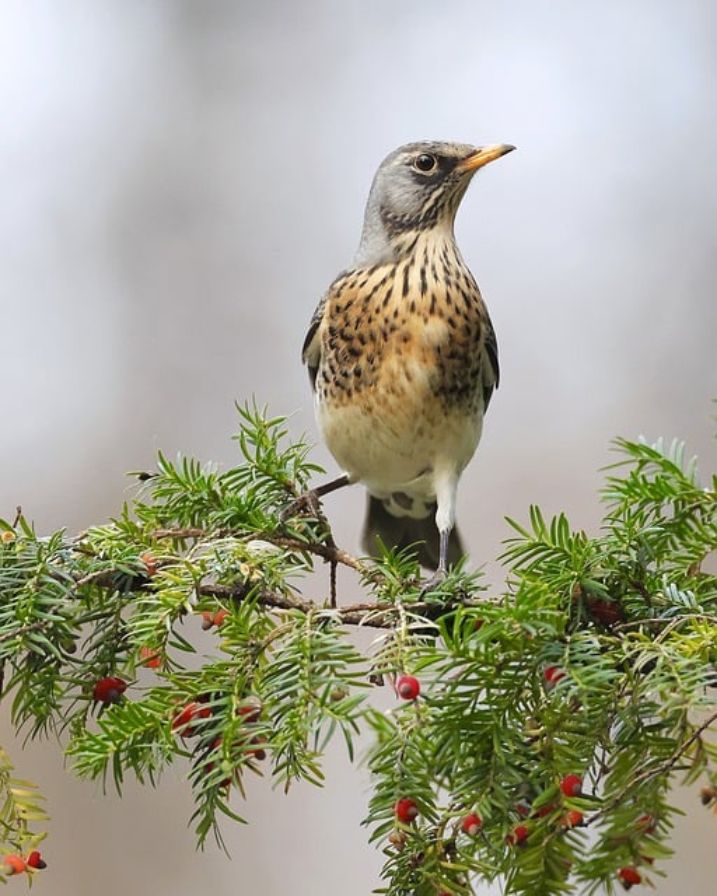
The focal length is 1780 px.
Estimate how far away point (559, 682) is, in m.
0.490
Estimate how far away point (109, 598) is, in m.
0.545
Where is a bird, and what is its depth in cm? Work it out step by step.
Pixel: (406, 356)
Edge pixels: (419, 142), (432, 583)
Size in the image = sqrt((432 - 419)^2 + (583 - 142)^2) = 441 px
Actual size: about 19.5 cm
Distance from the camera = focal length * actual size / size in the image = 1780 * 19.5 / 441 = 78.7 cm
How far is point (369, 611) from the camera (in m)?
0.531
